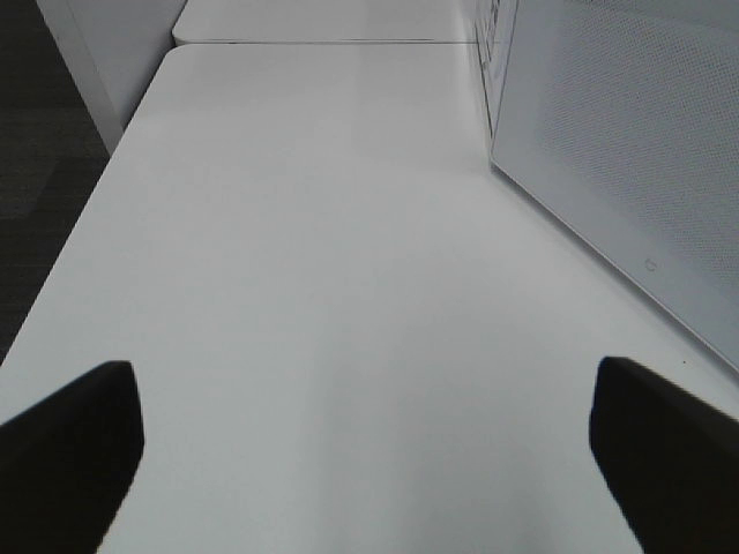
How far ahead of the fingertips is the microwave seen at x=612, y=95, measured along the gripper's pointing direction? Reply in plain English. The approach-axis offset between the TCP and the microwave is 0.279 m.
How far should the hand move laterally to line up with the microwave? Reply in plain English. To line the gripper up with the microwave, it needs to move 0.162 m right.
